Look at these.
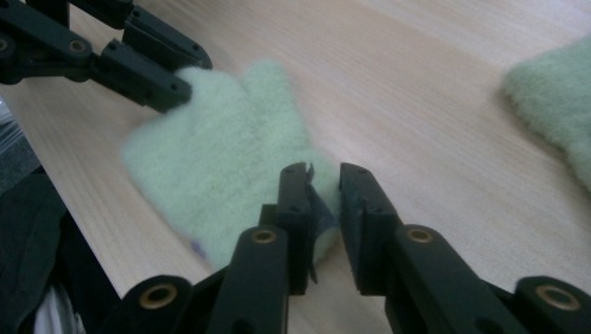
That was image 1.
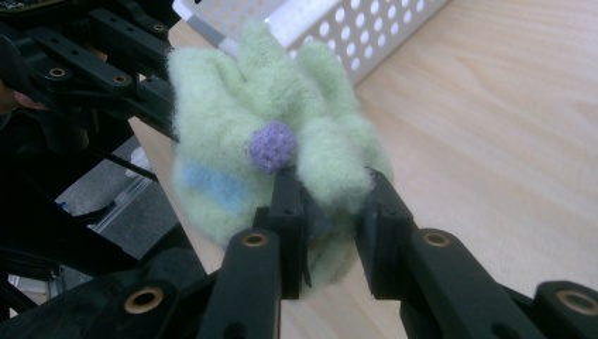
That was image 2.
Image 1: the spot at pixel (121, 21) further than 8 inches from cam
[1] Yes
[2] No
[2]
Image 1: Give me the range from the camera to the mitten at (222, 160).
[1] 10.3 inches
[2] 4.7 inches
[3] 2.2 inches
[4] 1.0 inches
[2]
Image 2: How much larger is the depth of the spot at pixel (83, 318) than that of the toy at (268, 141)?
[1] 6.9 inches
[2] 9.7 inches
[2]
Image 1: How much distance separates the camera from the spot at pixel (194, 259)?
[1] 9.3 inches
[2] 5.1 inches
[2]
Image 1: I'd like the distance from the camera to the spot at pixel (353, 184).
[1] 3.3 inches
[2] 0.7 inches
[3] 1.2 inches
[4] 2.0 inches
[1]
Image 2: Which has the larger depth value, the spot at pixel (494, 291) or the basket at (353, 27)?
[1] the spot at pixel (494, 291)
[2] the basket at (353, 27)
[2]
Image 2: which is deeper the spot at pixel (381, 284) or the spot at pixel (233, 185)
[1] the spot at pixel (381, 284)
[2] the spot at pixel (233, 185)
[2]
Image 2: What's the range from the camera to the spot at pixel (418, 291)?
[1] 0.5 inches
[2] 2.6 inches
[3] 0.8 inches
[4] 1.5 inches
[2]
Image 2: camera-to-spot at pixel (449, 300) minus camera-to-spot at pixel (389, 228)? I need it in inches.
-0.9 inches
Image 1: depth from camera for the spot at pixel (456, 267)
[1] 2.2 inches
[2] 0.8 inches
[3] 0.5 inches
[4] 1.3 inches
[1]
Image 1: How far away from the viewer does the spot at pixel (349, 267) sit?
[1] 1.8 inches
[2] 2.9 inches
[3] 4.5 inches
[3]
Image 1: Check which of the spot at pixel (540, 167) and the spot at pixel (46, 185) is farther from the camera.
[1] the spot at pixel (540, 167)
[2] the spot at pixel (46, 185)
[2]
